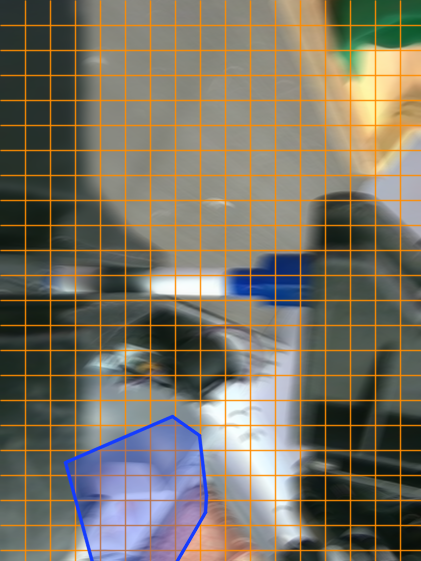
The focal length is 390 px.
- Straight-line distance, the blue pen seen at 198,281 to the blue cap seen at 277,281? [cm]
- About 2.7cm, straight-line.
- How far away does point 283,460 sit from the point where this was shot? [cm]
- Depth: 47.0cm.
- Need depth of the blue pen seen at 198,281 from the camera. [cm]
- 12.6cm.
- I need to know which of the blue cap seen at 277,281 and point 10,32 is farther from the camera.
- The blue cap seen at 277,281 sits farther back.
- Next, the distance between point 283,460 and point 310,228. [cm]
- It comes to 38.7cm.
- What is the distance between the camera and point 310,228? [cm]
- Estimated at 69.2cm.
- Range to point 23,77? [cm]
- Approximately 3.1cm.
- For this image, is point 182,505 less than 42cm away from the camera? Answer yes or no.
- no
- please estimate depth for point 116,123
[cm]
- It's 42.1cm away.
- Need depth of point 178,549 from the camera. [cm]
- Looks like 82.0cm.
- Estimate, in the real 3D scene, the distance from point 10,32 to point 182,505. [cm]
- It comes to 97.7cm.
